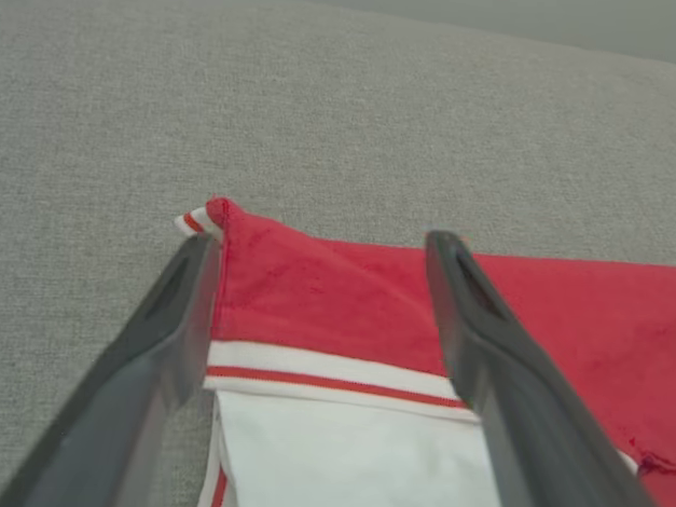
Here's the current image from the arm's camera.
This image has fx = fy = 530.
true distance the surface at (311, 302) to the garment located at (634, 328) (meters)	0.169
est. distance the surface at (51, 51) to the surface at (635, 166) (meters)	0.379
camera-to-surface at (311, 302) distance (meters)	0.206
proximity winner the garment located at (634, 328) vs the surface at (209, 483)	surface at (209, 483)
the surface at (51, 51) compared to the surface at (433, 25), nearer	surface at (51, 51)
